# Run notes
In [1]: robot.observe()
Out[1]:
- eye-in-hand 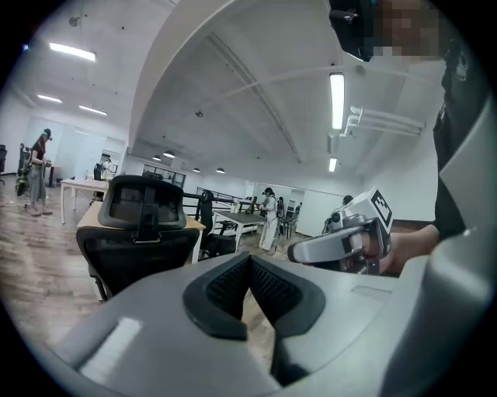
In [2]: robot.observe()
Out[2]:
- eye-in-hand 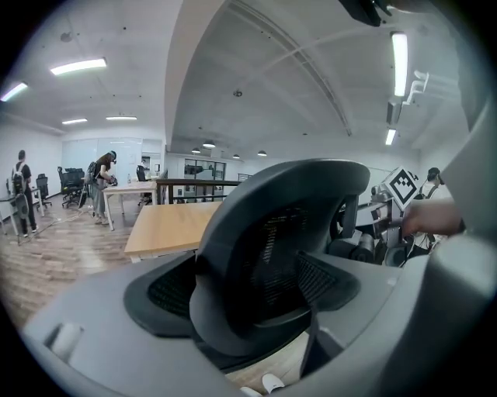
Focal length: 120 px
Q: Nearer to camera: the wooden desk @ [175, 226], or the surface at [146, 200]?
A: the wooden desk @ [175, 226]
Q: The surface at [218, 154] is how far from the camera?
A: about 6.32 m
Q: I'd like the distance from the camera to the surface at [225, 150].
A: about 6.32 m
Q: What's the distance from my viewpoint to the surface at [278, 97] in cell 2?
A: about 2.74 m
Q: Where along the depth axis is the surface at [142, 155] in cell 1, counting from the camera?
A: about 5.27 m
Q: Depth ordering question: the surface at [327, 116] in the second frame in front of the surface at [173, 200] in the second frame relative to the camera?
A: no
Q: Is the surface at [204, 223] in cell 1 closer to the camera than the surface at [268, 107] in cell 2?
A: yes
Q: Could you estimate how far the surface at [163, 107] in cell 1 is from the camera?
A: about 2.75 m
